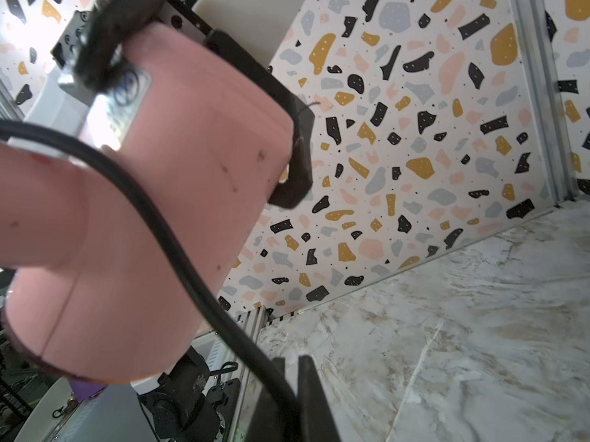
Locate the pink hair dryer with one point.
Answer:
(142,288)

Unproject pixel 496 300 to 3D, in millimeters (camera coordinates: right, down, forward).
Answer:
(309, 114, 430)

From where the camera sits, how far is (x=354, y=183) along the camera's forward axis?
2.074 ft

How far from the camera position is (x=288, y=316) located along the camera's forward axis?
66.4 centimetres

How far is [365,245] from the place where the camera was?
2.210 ft

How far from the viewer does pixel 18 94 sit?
60.9 cm

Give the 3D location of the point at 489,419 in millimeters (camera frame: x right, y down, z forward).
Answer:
(213, 202, 309)

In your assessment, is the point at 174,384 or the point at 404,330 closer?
the point at 174,384

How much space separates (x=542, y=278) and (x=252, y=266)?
564 millimetres

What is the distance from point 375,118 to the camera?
1.928 feet

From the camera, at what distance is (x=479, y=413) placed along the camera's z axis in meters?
0.318

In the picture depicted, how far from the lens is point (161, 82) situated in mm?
80

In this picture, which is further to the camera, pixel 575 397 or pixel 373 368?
pixel 373 368

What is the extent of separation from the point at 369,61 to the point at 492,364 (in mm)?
523

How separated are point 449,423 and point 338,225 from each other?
406mm

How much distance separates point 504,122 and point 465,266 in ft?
0.977

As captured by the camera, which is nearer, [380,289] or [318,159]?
[380,289]

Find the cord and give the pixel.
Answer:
[163,239]

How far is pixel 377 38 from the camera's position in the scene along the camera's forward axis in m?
0.543
